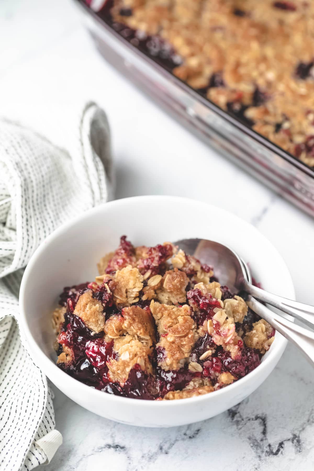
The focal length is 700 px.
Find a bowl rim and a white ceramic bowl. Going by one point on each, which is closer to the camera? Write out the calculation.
Bowl rim: pixel (117, 398), depth ≈ 33.7 cm
White ceramic bowl: pixel (142, 230), depth ≈ 44.1 cm
Depths: 33.7 < 44.1
Closer: bowl rim
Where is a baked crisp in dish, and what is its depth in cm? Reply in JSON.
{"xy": [156, 326], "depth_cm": 38.3}
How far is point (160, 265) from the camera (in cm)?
41.3
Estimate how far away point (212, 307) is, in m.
0.379
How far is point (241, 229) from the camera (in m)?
0.414
